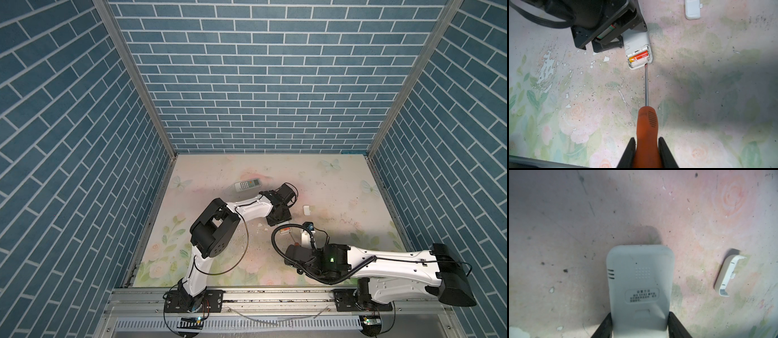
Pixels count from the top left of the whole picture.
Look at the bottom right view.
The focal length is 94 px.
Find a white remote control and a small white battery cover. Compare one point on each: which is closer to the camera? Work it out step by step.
White remote control: at (640, 280), depth ~ 7.1 cm
Small white battery cover: at (728, 274), depth ~ 13.2 cm
Comparison: 7.1 < 13.2
Answer: white remote control
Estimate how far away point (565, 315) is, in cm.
8.1
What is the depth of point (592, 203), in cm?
6.6
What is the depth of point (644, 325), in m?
0.082
